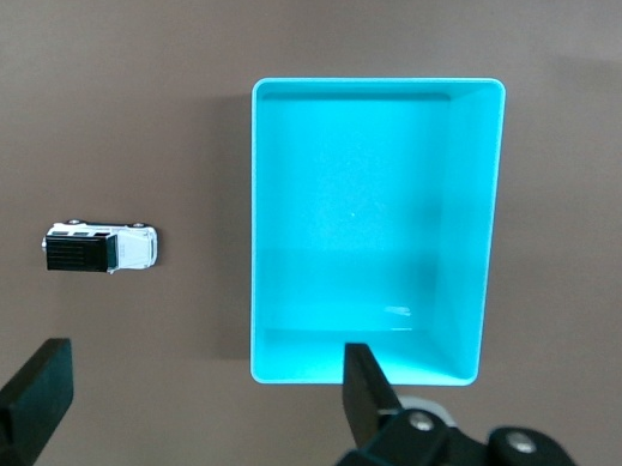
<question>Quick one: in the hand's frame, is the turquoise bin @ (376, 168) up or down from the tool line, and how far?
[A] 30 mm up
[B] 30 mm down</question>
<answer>A</answer>
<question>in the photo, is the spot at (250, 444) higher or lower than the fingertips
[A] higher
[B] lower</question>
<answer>B</answer>
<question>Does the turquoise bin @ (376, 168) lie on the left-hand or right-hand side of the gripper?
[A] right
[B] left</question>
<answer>A</answer>
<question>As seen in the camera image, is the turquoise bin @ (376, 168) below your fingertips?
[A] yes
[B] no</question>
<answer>B</answer>
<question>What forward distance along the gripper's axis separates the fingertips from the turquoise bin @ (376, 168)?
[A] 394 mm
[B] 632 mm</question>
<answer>A</answer>
